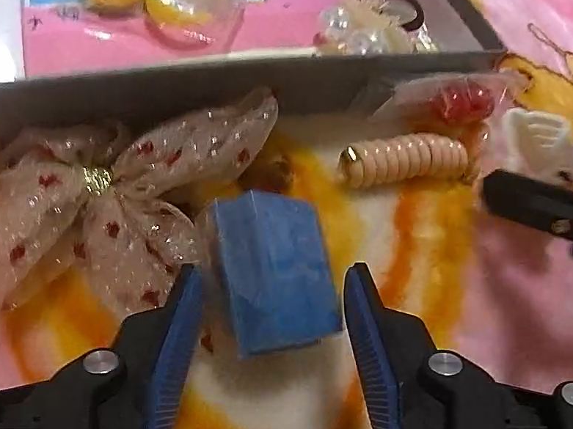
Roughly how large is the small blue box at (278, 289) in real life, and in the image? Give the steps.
Actual size ≈ 4.0 cm
Opposite edges: (255, 191), (292, 347)
Size in the image = sqrt((292 - 255)^2 + (347 - 191)^2) = 160 px
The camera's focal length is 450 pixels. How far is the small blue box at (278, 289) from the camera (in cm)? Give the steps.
Distance from the camera = focal length * actual size / size in the image = 450 * 4.0 / 160 = 11.2 cm
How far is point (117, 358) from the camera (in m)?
0.072
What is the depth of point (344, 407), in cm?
12.6
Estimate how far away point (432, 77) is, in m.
0.174
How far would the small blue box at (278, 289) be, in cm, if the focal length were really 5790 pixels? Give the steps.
Distance from the camera = focal length * actual size / size in the image = 5790 * 4.0 / 160 = 144.8 cm
